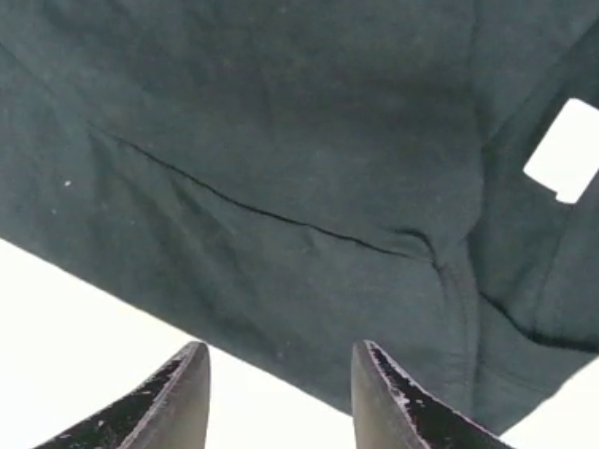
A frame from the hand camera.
- Work out how far the spot at pixel (337, 391) is from the black shirt seen at (266, 92).
- 13.0 cm.
- Quick one: depth of the black shirt seen at (266, 92)?
- 24.1 cm.
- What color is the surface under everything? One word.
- White
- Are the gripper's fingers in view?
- Yes, two gripper fingers show at the bottom edge.
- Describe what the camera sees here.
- A dark piece of fabric with folds and seams lies on a white surface, with a small white patch at the right and two dark gripper fingers at the bottom.
